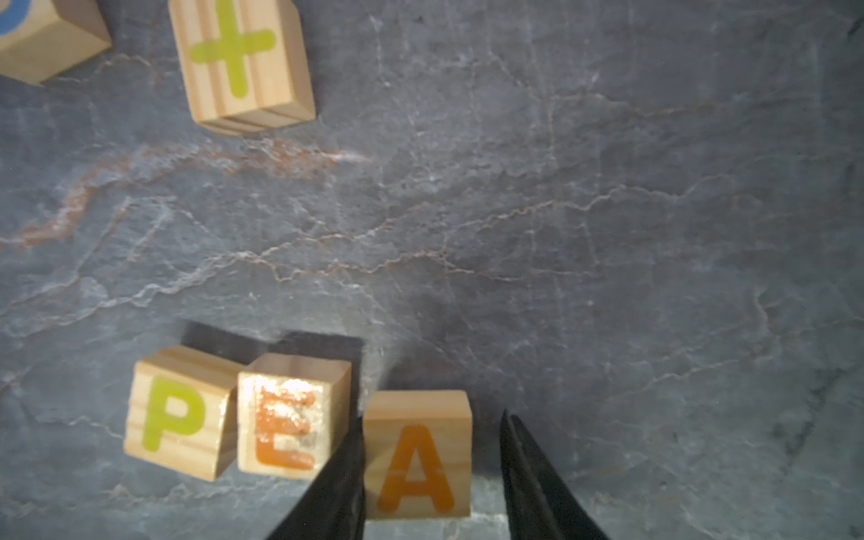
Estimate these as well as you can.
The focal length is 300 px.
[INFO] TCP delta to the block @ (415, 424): 0.2 inches to the left, then 0.7 inches up, then 0.4 inches back
